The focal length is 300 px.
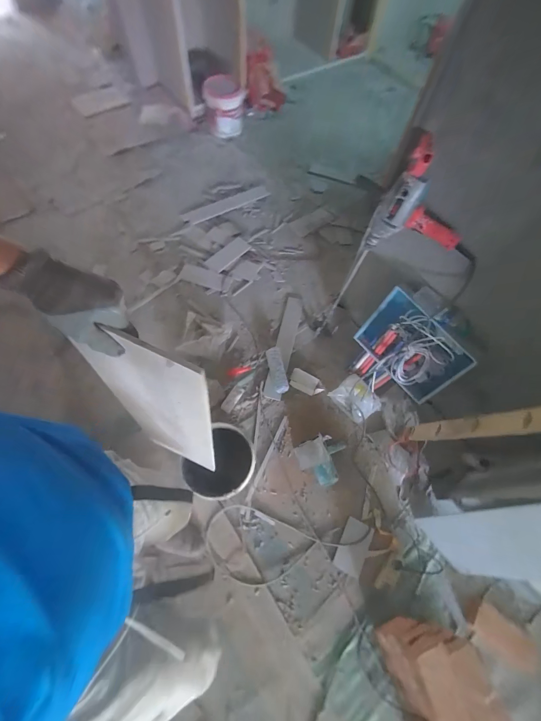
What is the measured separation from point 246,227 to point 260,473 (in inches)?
53.51

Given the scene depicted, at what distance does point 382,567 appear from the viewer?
1150 mm

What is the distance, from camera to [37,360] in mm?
1429

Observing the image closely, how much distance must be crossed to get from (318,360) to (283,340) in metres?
0.19

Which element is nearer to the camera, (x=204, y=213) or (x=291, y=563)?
(x=291, y=563)

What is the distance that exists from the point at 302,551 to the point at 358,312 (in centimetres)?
107.3

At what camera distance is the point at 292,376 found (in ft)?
4.76

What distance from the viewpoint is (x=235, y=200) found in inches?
73.04

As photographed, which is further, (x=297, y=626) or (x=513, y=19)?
(x=297, y=626)

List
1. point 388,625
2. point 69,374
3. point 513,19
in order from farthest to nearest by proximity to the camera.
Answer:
point 69,374
point 388,625
point 513,19

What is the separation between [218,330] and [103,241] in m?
0.93

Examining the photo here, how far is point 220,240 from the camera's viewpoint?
179.7 centimetres

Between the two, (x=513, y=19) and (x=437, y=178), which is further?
(x=437, y=178)

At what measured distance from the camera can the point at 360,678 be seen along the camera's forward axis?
39.55 inches

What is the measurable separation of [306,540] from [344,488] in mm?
248

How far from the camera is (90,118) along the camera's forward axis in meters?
2.04

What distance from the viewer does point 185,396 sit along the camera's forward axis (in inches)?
19.29

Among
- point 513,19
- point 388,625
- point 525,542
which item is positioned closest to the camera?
point 513,19

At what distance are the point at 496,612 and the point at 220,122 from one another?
2817 millimetres

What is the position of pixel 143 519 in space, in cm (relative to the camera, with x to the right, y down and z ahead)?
(-22.9, 28.6, 54.9)

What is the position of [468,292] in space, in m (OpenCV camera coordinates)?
(0.731, -0.250, 1.124)

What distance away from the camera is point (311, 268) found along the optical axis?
169.1 centimetres

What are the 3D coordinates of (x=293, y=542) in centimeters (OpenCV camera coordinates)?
(8.7, 69.8, 117.2)
